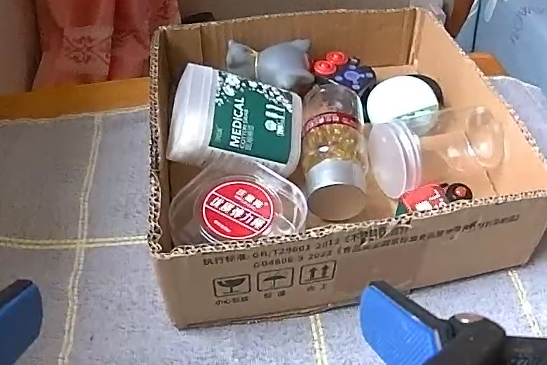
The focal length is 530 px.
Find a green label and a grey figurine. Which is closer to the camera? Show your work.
Green label: at (252, 117), depth ≈ 34.5 cm
Grey figurine: at (279, 65), depth ≈ 42.8 cm
Compare the depths: 34.5 < 42.8
Answer: green label
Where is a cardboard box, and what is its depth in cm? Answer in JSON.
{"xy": [322, 266], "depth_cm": 28.0}
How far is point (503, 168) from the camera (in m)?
0.34
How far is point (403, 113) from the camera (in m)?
0.39
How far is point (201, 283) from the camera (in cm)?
27.9
